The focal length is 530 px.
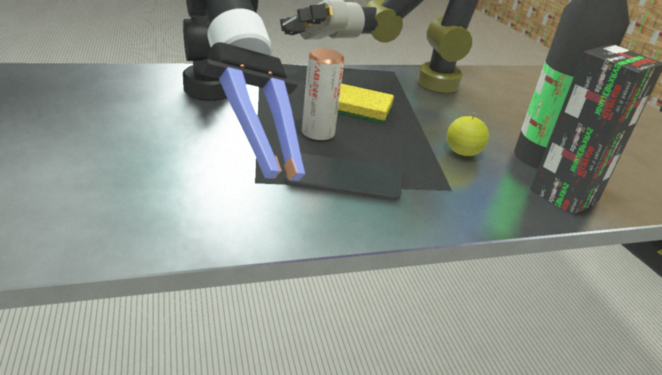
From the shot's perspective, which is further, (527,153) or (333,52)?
(527,153)

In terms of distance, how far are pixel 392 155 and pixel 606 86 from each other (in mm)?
307

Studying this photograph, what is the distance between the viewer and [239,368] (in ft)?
4.425

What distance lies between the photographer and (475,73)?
115.9 cm

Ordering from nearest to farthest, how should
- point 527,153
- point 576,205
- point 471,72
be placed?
point 576,205 → point 527,153 → point 471,72

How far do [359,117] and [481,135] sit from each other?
0.692ft

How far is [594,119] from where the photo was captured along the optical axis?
0.681 metres

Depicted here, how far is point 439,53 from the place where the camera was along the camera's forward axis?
1014 millimetres

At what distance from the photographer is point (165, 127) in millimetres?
820

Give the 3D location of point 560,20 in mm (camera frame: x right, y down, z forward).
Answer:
(326, -236, 755)

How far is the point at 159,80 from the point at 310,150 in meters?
0.341

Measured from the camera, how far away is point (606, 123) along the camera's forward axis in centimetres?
67.0

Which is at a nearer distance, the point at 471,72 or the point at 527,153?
the point at 527,153

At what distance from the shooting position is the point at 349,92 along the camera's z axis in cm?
94.1

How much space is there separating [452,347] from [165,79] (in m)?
1.039

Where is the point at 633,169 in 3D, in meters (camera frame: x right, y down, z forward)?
(0.496, -0.029, 0.873)

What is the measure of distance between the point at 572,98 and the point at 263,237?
43.8 cm

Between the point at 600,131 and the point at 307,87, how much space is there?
0.403m

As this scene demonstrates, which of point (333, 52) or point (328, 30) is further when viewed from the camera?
point (328, 30)

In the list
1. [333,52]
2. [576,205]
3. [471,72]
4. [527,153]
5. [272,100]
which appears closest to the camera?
[272,100]

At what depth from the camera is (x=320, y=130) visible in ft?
2.695

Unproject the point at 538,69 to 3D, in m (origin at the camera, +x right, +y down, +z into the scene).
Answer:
(0.476, -0.272, 1.224)

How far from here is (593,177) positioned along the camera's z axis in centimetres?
71.3
